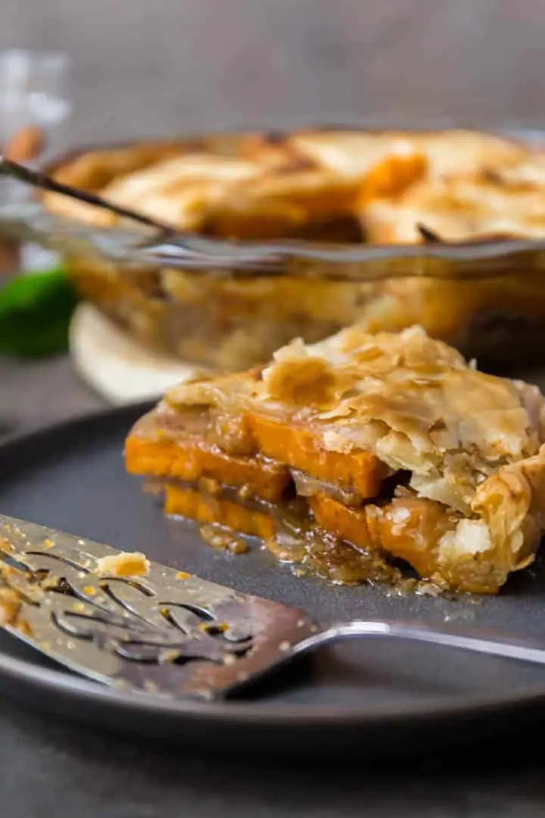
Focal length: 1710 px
Input: From the camera, how far is the sweet potato slice at (x=198, y=459) (cm)? No need to be exact.
Output: 49
Input: Less than 80 centimetres between the lens and the spot at pixel (x=388, y=558)? (Y/N)
Output: Y
Input: Looking at this photo, what's the depth of the spot at pixel (x=534, y=338) (cm)? No need to be exact.
Output: 61
Input: What depth does the camera see the spot at pixel (x=248, y=338) at (cm)? No need to be exact.
Output: 61
Input: The spot at pixel (x=155, y=291) is how far from the camera (cm)? No need to be exact.
Output: 62
